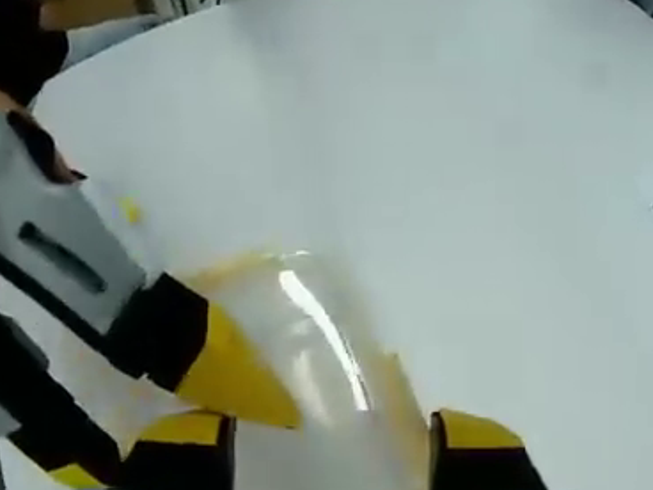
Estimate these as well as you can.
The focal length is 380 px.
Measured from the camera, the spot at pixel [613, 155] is 27 centimeters away.
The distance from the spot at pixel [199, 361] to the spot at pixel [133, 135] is 29 centimeters.
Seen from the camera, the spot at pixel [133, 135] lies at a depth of 31 centimeters.
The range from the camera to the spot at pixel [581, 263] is 22 centimeters.
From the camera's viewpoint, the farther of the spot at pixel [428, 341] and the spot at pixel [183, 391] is the spot at pixel [428, 341].
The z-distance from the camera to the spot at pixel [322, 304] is 22 centimeters.
